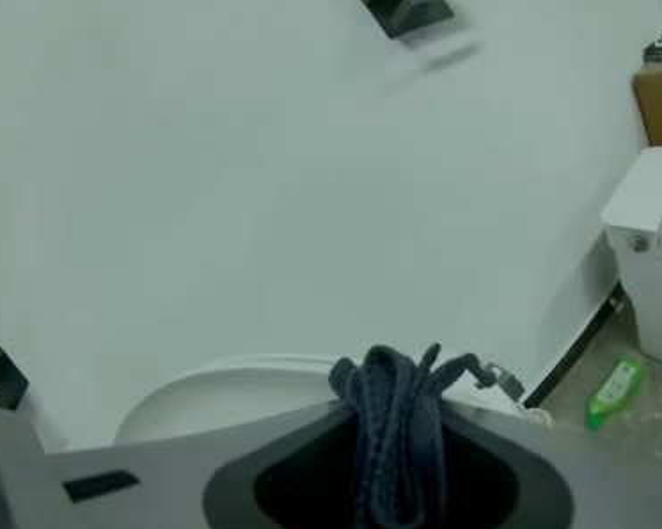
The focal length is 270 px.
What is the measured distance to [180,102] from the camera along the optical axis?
0.371m

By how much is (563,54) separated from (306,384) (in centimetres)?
90.8

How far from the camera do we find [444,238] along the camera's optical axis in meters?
0.466

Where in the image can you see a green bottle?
(618,391)

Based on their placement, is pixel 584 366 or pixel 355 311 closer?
pixel 355 311

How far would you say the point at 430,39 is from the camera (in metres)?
0.395

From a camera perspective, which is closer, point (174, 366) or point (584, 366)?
point (174, 366)

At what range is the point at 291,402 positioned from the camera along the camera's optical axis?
149 millimetres

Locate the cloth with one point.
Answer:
(391, 462)

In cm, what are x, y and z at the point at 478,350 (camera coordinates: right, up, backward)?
(32.3, -19.6, -52.1)

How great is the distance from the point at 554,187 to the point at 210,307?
76.3 cm

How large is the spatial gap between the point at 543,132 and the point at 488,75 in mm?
192

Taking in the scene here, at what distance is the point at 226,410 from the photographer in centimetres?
15.3

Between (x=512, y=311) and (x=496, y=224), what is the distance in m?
0.215

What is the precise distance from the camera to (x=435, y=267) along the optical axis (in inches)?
18.62

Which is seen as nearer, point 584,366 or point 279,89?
point 279,89

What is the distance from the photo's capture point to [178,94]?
14.52 inches

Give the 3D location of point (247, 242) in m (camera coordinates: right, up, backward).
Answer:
(-0.130, 0.034, -0.421)

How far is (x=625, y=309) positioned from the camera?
55.9cm
